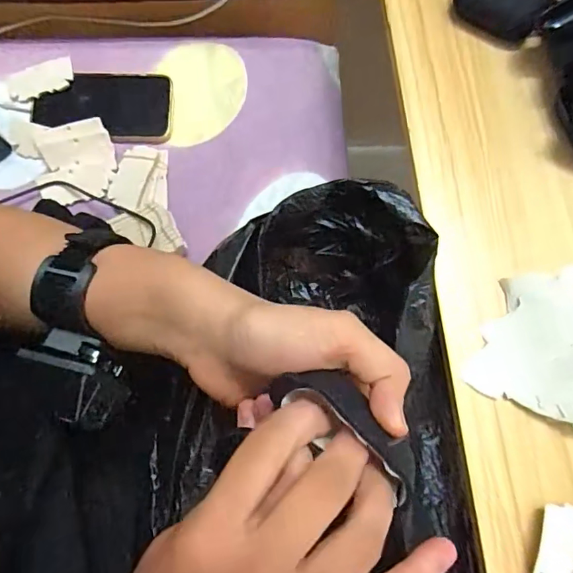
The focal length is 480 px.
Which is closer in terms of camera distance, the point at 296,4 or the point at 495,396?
the point at 495,396

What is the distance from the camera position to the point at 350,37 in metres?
0.539

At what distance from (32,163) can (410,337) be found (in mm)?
439

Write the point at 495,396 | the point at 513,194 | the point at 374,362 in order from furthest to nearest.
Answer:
the point at 513,194 > the point at 495,396 > the point at 374,362

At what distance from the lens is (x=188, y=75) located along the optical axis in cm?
51.5

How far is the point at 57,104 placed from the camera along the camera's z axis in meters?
0.509

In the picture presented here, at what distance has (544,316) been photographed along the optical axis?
0.294 m

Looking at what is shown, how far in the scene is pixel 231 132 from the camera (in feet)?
1.694

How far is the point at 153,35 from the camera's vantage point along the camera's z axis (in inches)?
21.88

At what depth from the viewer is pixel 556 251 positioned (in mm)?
329

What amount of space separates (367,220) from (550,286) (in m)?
0.121

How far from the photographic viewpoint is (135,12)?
52.1 centimetres

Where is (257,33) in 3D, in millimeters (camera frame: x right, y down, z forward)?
(-33, -289, 542)

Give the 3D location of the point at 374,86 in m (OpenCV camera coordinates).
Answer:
(0.107, -0.244, 0.577)

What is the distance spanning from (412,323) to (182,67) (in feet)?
1.285

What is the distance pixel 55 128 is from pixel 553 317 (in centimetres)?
48.4

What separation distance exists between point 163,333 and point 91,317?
44 mm

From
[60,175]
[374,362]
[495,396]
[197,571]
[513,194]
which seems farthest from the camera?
[60,175]

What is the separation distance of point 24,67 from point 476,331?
0.531 m

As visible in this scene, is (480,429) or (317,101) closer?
(480,429)

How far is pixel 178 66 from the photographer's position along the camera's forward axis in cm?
51.7

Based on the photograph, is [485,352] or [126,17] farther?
[126,17]

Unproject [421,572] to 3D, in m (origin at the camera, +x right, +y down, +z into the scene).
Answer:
(0.049, 0.104, 0.177)
